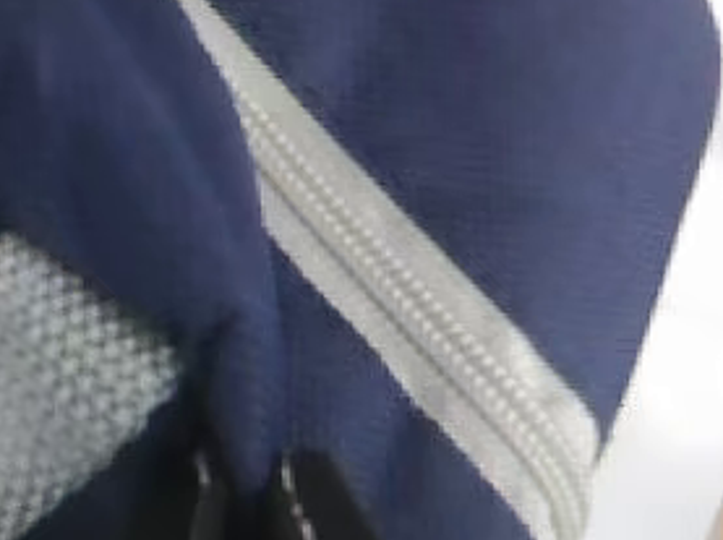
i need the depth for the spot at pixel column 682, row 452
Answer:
about 39.7 cm
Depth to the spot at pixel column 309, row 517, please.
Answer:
about 10.3 cm
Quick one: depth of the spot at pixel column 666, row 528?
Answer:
about 38.3 cm
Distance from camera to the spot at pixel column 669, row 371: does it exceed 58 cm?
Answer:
no
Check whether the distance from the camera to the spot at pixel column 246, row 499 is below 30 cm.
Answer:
yes
